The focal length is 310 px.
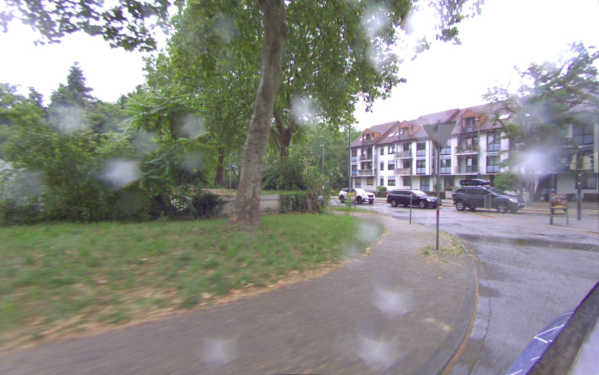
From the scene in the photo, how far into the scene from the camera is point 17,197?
954 centimetres

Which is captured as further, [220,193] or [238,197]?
[220,193]

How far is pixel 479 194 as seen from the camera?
68.7ft

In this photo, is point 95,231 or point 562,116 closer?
point 95,231

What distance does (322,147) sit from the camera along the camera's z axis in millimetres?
62076

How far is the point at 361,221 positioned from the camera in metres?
12.2

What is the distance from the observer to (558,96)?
28.6 metres

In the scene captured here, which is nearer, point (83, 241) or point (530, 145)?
point (83, 241)

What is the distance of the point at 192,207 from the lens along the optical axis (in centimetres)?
1242

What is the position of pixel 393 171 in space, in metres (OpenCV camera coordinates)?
(17.06, -2.11, 54.10)

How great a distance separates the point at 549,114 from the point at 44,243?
124ft

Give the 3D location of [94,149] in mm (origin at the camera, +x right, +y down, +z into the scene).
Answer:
(-6545, -1061, 10064)

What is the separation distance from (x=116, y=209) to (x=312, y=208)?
29.1ft

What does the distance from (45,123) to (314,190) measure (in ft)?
35.9

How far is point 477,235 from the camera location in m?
10.4

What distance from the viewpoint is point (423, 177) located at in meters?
49.2

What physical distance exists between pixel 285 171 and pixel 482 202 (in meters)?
13.6

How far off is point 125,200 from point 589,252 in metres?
13.5

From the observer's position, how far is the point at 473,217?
1617 cm

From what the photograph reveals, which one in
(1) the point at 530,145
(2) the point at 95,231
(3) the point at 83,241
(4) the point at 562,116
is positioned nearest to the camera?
(3) the point at 83,241

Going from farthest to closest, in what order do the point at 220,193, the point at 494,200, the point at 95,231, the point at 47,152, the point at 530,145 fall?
1. the point at 530,145
2. the point at 494,200
3. the point at 220,193
4. the point at 47,152
5. the point at 95,231

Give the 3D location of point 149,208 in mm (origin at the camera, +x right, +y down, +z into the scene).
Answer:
(-5300, 864, 11272)

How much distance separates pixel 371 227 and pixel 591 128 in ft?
117
